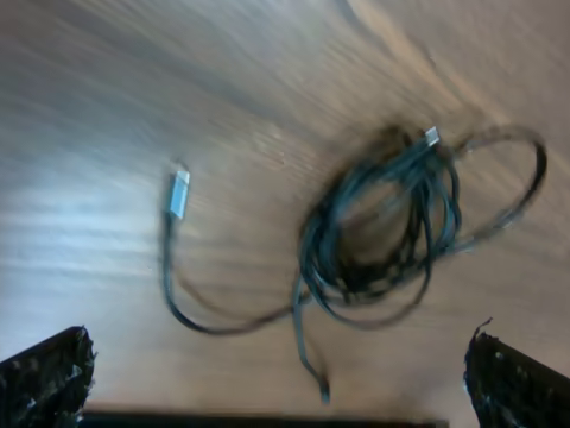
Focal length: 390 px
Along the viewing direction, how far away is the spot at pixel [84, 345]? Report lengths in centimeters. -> ~9.2 centimeters
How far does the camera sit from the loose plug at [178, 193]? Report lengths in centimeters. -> ~23.0 centimeters
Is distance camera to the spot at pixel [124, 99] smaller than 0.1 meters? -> No
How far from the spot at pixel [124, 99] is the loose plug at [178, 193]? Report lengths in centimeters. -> ~6.1 centimeters
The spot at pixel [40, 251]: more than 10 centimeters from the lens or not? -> Yes
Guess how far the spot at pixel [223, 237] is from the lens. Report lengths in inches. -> ~10.2 inches
